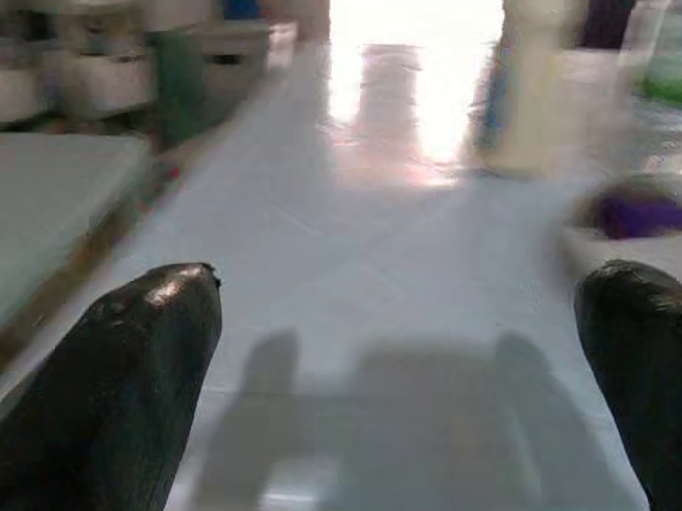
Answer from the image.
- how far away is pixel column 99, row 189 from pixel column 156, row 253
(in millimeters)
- 780 mm.
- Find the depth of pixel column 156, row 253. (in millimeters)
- 264 mm.
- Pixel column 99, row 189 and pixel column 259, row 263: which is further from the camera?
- Pixel column 99, row 189.
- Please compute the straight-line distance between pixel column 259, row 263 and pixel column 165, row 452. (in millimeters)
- 177 mm.
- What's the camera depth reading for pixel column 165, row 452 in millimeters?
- 80 mm.
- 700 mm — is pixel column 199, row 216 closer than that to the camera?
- Yes.
